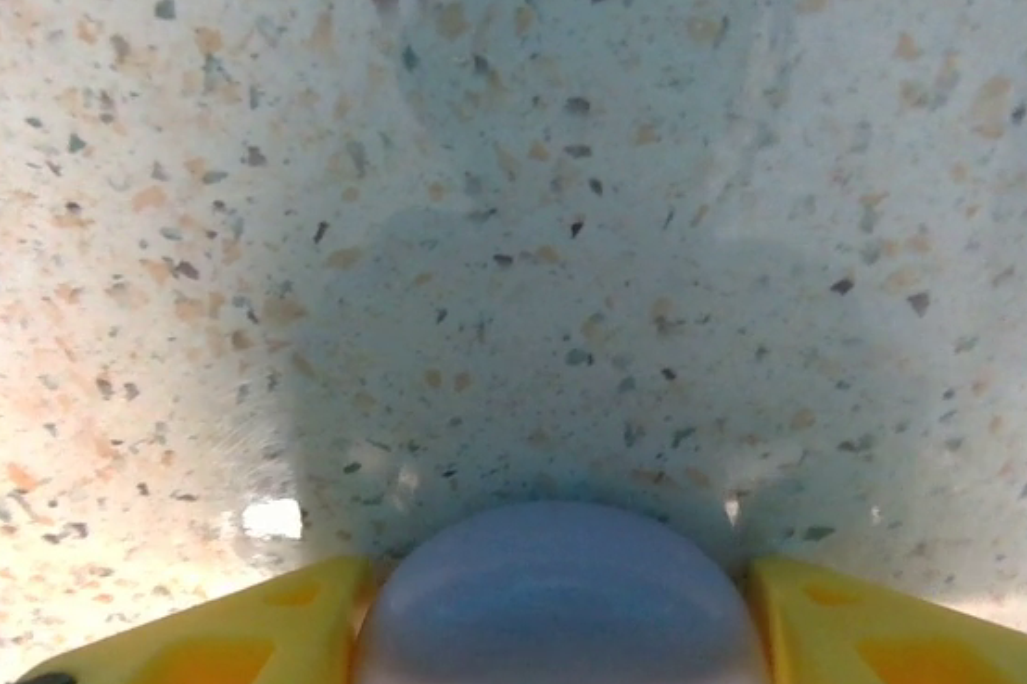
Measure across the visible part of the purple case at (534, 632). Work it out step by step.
Physical span ≈ 4.2 cm
Edges: (364, 632), (755, 632)
Span in pixels = 755 - 364 = 391 px
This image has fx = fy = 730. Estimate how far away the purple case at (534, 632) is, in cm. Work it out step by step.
Depth = focal length × physical span / span in pixels = 730 × 4.2 / 391 = 7.8 cm
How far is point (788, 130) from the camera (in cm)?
7.2
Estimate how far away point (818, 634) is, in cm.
7.0
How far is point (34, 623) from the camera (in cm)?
10.2
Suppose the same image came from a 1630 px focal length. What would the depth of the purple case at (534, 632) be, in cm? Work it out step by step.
Depth = focal length × physical span / span in pixels = 1630 × 4.2 / 391 = 17.5 cm
